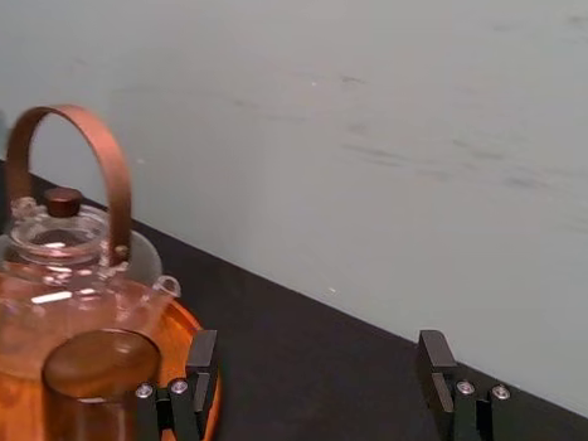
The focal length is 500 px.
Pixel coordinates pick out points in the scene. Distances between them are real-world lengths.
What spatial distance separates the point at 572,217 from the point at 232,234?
0.350 metres

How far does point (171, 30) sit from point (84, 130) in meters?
0.278

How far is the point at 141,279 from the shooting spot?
371mm

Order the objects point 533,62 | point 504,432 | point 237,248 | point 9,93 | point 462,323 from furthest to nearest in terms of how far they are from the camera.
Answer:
point 9,93 > point 237,248 > point 462,323 > point 533,62 > point 504,432

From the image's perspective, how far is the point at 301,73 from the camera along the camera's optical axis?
0.474 m

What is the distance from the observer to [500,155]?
38.9 centimetres

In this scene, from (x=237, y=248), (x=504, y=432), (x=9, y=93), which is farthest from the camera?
(x=9, y=93)

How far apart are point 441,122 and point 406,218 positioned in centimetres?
9.2

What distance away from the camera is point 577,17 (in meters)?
0.336

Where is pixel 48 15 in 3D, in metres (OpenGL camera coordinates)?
(-0.345, 0.288, -0.684)

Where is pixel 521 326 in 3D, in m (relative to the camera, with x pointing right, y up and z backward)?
(0.190, -0.088, -0.412)

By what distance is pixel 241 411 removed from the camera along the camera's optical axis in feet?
1.191

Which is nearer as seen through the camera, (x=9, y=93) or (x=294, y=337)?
(x=294, y=337)

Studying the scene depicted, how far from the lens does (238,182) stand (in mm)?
554

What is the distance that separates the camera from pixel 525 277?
1.318 feet

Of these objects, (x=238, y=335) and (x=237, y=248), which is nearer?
(x=238, y=335)

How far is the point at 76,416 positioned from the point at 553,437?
1.075ft

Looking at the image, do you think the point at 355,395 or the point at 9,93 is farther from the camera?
the point at 9,93

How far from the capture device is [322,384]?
39.8cm

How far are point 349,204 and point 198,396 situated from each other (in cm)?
34.2

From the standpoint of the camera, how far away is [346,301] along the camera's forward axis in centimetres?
50.6

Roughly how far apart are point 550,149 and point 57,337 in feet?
1.249

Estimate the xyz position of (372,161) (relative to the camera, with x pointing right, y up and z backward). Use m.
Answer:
(0.072, 0.054, -0.454)
